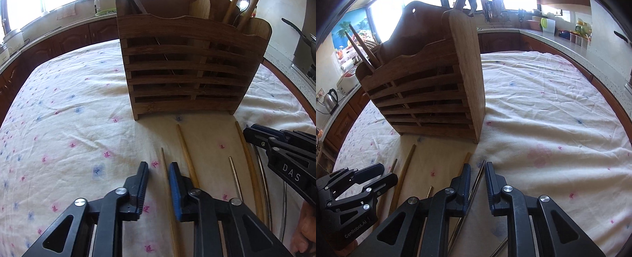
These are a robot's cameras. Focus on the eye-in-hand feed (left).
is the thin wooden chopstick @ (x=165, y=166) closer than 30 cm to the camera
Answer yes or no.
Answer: Yes.
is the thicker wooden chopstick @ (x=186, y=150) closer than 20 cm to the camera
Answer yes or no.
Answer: Yes.
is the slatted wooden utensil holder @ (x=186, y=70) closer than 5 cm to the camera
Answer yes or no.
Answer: No.
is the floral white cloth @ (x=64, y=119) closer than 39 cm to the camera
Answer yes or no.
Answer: Yes.
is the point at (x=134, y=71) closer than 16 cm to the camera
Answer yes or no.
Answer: Yes.
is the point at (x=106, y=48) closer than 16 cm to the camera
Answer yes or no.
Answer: No.
